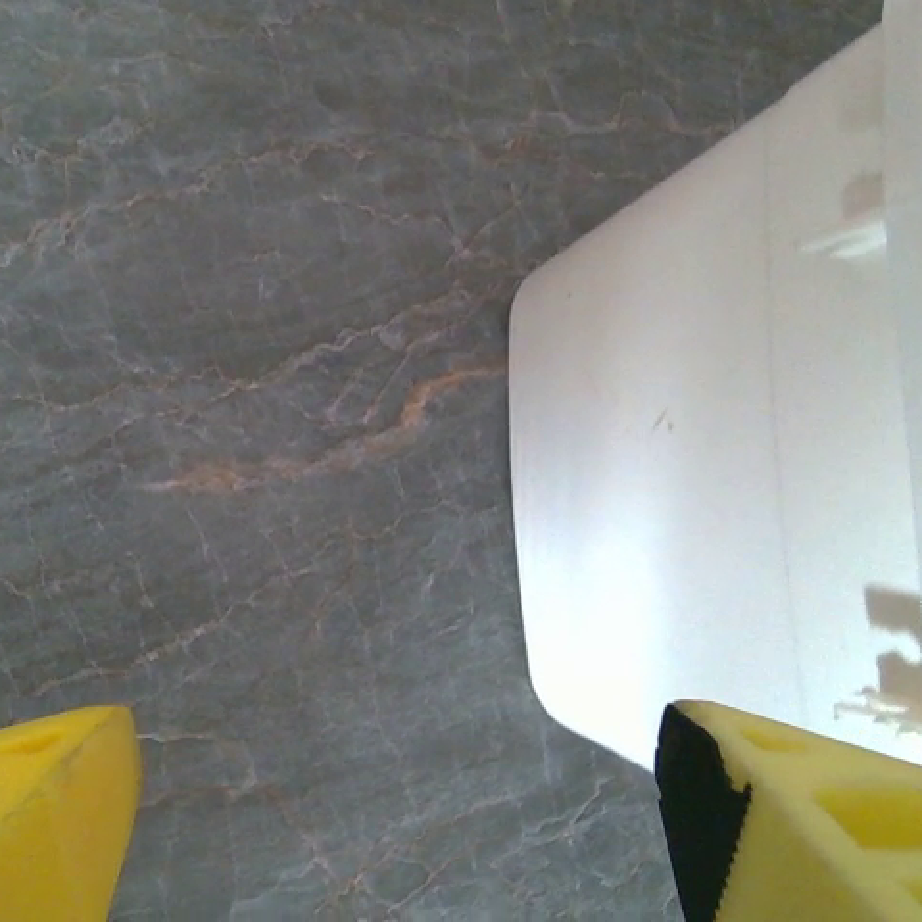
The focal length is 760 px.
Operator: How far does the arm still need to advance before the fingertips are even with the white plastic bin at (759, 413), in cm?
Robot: About 10 cm.
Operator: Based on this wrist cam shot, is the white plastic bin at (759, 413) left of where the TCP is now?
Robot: No.
